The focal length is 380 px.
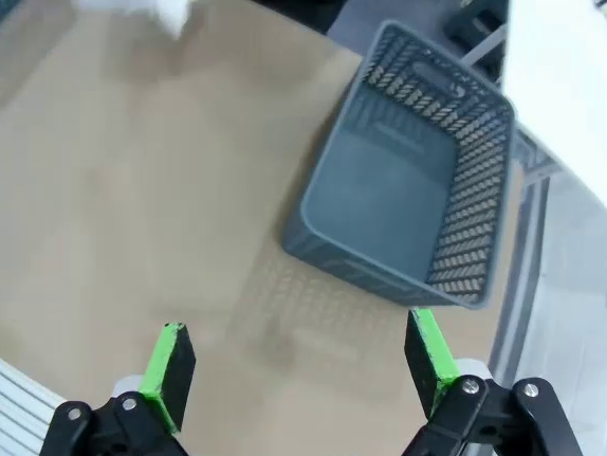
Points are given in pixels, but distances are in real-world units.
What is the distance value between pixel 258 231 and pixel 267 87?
19.9cm

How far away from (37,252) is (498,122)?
2.026ft

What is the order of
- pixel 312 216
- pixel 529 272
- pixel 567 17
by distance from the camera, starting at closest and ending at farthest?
pixel 312 216, pixel 567 17, pixel 529 272

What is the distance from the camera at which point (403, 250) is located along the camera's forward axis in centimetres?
49.7

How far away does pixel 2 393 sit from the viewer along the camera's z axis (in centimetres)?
31.1

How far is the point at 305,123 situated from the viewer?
1.639 feet

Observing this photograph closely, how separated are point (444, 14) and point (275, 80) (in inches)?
83.74

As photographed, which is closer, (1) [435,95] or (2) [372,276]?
(2) [372,276]

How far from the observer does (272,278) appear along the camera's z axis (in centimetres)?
44.0

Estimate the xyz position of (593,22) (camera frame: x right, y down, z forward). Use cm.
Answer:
(111.0, -79.5, 101.8)

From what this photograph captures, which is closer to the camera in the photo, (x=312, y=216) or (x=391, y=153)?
(x=312, y=216)

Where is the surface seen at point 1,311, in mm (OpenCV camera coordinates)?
(-345, 94, 334)

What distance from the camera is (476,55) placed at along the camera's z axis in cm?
167.9

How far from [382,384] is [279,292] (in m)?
0.174

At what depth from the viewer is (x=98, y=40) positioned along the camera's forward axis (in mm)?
439

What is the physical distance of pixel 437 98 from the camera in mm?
514

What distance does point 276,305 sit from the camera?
0.434 metres
